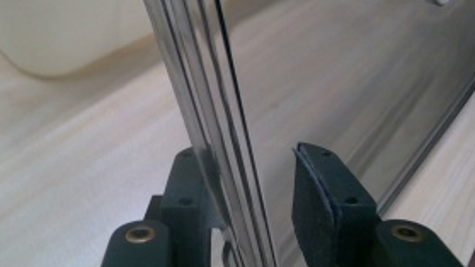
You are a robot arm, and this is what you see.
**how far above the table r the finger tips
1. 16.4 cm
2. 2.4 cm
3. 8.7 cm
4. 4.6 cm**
3. 8.7 cm

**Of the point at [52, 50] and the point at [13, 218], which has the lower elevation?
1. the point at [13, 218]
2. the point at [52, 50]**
1. the point at [13, 218]

